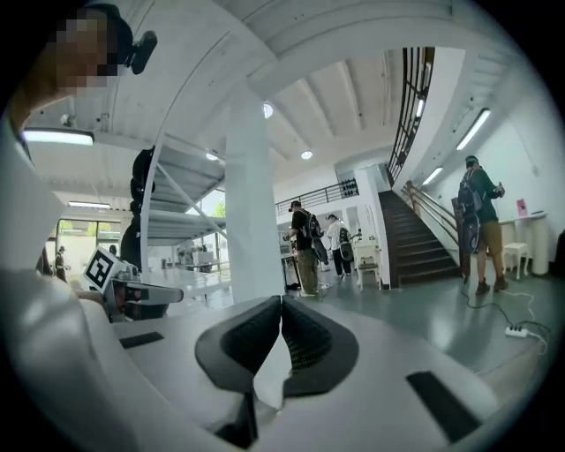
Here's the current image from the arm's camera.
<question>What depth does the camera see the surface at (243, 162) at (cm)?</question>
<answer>71.9 cm</answer>
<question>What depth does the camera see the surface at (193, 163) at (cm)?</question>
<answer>76.5 cm</answer>
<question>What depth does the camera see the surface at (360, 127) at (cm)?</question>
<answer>467.8 cm</answer>
